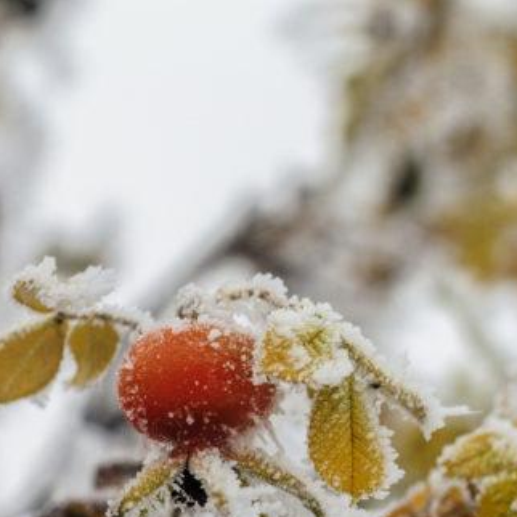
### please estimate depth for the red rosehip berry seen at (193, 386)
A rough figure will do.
I'd estimate 20 cm.

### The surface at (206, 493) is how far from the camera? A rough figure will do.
Somewhere near 20 cm.

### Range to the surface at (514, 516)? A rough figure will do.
Looks like 21 cm.

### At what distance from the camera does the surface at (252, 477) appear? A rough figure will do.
The camera is 20 cm from the surface at (252, 477).

